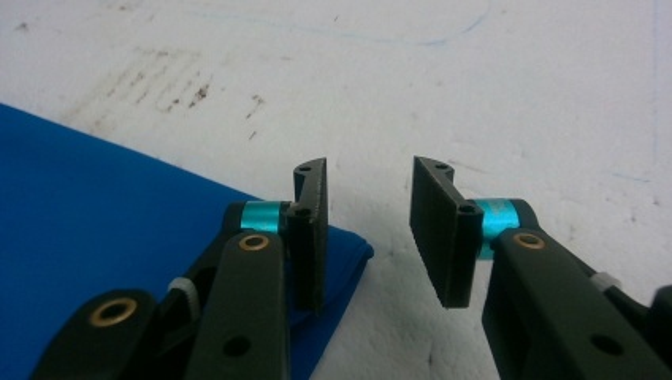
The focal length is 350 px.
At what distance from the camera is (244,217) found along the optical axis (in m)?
0.082

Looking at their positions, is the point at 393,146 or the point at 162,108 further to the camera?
the point at 162,108

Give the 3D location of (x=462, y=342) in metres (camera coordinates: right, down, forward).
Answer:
(0.036, 0.044, 0.097)

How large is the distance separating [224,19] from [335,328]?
19.1 cm

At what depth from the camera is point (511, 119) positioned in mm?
136

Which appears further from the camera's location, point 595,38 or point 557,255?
point 595,38

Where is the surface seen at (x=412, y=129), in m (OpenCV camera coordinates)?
(0.032, -0.025, 0.141)

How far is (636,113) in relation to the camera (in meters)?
0.129

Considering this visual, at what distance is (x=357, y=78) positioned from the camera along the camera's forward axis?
162 mm

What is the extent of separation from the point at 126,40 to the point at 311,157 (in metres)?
0.160

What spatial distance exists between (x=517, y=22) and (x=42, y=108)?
252 millimetres

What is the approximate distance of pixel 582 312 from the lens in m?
0.052

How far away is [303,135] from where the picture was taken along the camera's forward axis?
0.148 meters

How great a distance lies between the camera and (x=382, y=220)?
121 millimetres

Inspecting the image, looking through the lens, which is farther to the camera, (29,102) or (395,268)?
(29,102)

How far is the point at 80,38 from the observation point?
0.221 metres

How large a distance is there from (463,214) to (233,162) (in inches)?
4.01
